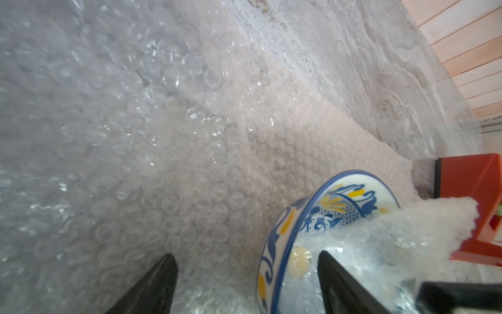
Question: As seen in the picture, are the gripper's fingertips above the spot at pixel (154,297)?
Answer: Yes

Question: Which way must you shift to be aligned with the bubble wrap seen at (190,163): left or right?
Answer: Left

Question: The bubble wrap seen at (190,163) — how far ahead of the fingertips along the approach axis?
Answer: 3.4 cm

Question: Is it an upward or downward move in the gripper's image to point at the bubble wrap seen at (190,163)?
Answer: Up

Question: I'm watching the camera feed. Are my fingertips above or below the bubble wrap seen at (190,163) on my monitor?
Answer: Below

